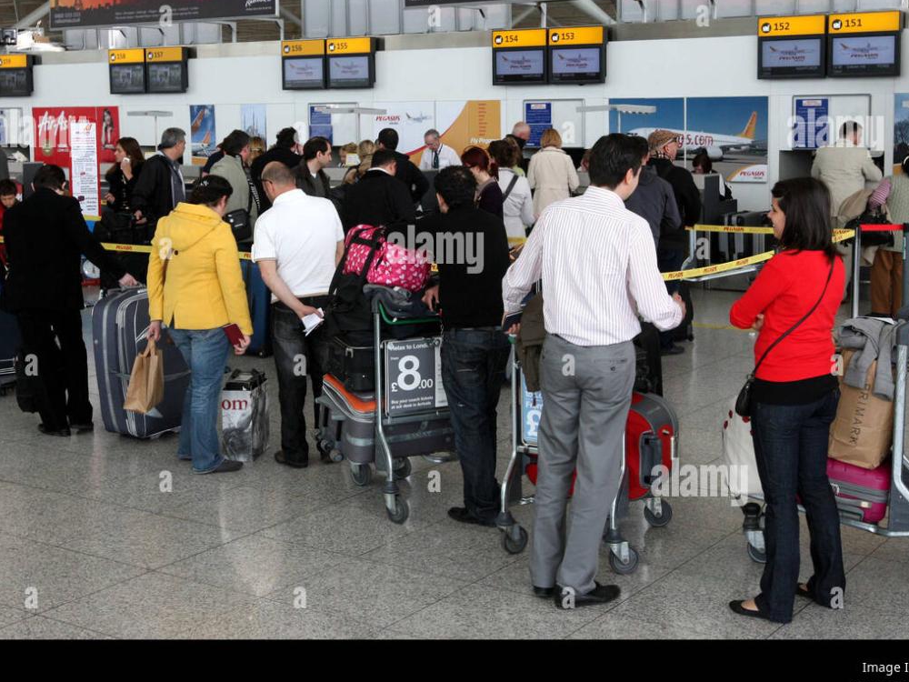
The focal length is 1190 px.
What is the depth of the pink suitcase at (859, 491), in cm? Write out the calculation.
Edges: (828, 459), (878, 523)
Physical size ≈ 31.1 cm
Apparent size = √((878 - 828)² + (523 - 459)²) = 81 px
Depth = focal length · physical size / apparent size = 1190 · 31.1 / 81 = 456.9 cm
